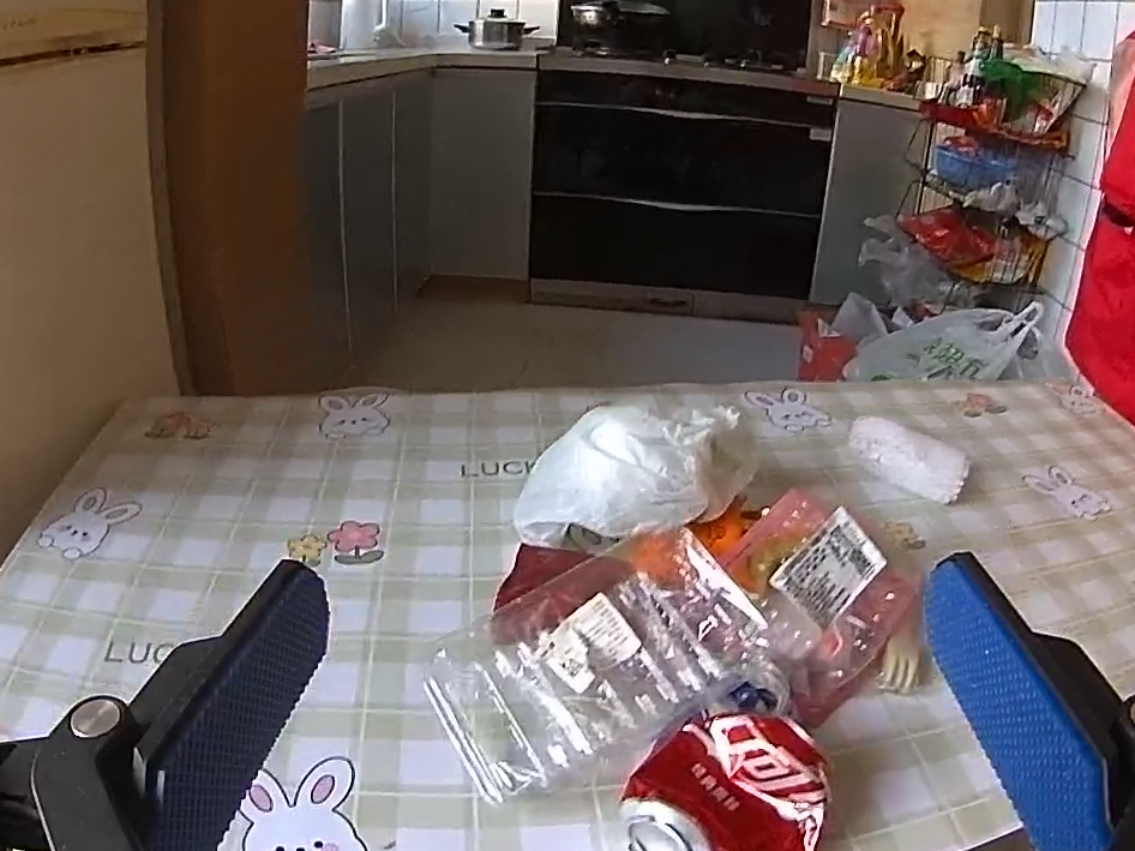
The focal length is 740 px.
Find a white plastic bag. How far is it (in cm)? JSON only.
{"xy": [648, 463], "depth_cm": 47.7}
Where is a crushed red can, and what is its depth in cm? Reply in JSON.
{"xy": [721, 810], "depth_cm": 31.6}
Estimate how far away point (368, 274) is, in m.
1.722
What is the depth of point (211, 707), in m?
0.074
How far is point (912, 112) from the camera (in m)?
2.043
